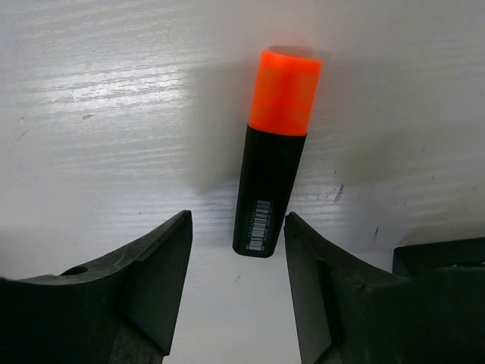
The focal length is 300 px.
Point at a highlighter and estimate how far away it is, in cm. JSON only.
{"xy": [286, 80], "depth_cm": 12.2}
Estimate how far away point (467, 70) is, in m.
0.133
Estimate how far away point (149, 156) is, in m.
0.152
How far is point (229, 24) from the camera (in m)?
0.126
